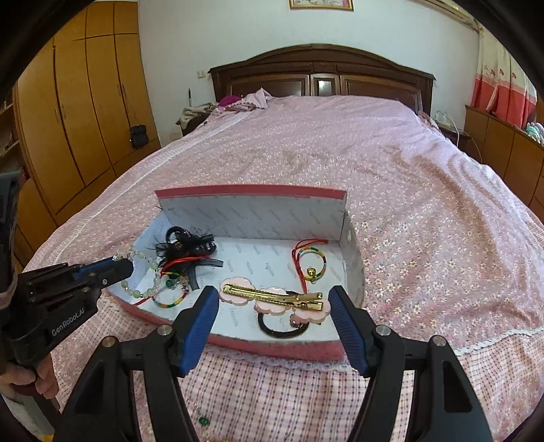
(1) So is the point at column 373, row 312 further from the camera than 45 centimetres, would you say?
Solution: no
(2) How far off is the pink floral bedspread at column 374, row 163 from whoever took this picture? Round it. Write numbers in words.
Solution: forty-seven centimetres
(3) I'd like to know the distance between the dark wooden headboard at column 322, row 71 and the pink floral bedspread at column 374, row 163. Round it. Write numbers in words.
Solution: one hundred fifty centimetres
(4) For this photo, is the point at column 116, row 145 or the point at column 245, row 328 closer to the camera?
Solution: the point at column 245, row 328
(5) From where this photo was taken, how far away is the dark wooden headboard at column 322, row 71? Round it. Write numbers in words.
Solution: one hundred thirty-four centimetres
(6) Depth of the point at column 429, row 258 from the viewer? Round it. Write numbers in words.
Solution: twenty-two centimetres
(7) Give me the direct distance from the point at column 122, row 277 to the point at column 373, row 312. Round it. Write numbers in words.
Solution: twenty-five centimetres
